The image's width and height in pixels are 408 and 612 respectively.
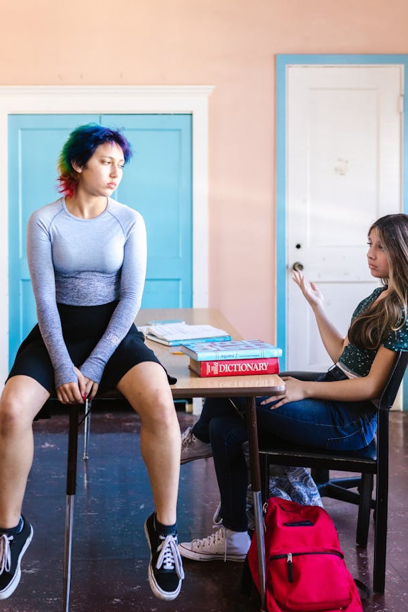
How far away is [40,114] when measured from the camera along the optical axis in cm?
499

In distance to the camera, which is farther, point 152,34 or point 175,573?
point 152,34

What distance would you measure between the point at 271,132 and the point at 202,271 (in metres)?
1.04

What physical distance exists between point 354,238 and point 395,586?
306 cm

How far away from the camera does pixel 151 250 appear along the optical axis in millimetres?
5072

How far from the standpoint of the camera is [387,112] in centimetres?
506

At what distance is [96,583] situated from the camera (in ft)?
7.95

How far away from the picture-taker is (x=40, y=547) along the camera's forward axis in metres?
2.73

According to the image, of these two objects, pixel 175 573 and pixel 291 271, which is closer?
pixel 175 573

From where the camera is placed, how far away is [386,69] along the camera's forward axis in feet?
16.5

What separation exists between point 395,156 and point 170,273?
1.72 m

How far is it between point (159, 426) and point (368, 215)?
336 cm

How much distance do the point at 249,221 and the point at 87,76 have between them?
1434 mm

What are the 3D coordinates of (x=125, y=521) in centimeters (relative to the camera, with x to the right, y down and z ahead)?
(-32, 87, 300)

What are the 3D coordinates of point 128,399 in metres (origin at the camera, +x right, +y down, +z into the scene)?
(-0.22, 0.28, 2.22)

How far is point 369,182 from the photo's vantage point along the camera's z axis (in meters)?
5.08

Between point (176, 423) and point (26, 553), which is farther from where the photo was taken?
point (26, 553)

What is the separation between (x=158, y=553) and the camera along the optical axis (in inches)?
82.1

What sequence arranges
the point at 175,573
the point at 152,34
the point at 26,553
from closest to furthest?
the point at 175,573 < the point at 26,553 < the point at 152,34

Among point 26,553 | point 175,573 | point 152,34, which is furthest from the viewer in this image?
point 152,34

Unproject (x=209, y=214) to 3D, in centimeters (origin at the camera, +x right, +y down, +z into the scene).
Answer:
(4, -62, 510)

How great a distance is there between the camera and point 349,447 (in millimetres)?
2386

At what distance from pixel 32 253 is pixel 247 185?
2937mm
